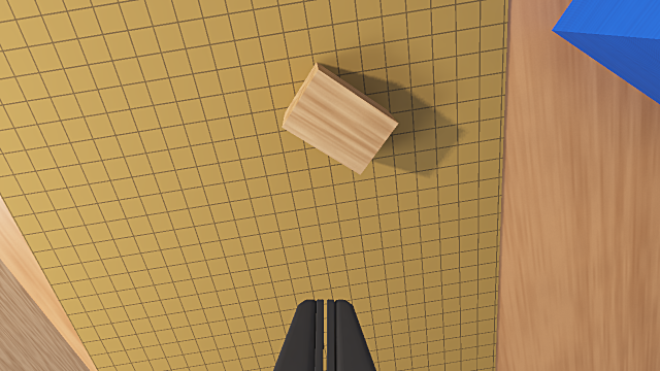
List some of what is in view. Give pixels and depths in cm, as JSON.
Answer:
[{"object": "block", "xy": [338, 120], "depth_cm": 19.9}]

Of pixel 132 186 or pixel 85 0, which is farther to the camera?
pixel 132 186

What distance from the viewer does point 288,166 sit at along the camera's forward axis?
9.44 inches

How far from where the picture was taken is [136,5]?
0.654 ft

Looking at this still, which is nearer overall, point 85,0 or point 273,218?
point 85,0

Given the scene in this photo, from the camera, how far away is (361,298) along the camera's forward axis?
28.5 centimetres

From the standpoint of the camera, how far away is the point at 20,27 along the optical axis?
200mm

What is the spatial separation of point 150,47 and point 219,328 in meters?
0.195

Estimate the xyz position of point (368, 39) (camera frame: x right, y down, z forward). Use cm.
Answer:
(2.1, -7.9, 21.3)

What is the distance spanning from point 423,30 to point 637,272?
0.245m

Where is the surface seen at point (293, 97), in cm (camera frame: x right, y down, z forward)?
(-2.1, -5.0, 22.3)

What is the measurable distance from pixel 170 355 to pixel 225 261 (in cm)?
9.6

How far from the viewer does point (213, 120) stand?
0.740 ft

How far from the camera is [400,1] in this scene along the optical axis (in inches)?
8.11

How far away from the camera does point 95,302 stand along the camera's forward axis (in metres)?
0.272

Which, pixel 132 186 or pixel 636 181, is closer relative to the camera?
pixel 132 186

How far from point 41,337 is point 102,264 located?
4.334ft

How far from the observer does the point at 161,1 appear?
19.9 cm
